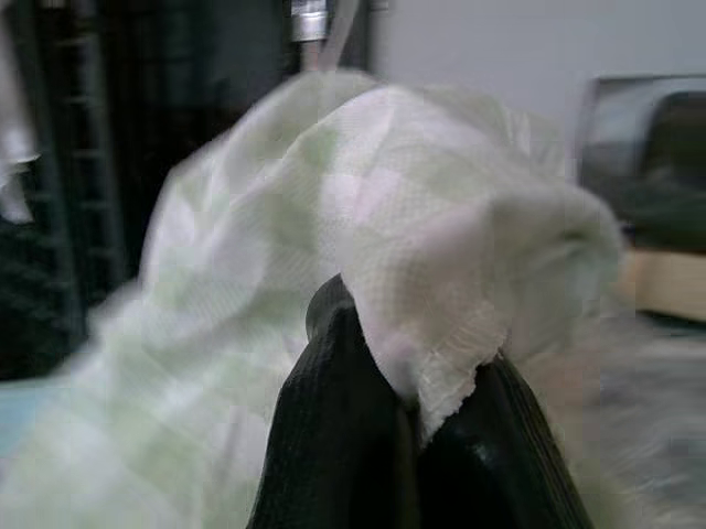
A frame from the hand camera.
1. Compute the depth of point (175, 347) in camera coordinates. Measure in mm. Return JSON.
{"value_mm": 115}
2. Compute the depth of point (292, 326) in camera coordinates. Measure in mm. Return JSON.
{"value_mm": 105}
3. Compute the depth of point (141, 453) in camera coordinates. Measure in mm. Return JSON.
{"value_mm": 110}
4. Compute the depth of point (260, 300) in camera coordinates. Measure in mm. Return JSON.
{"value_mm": 107}
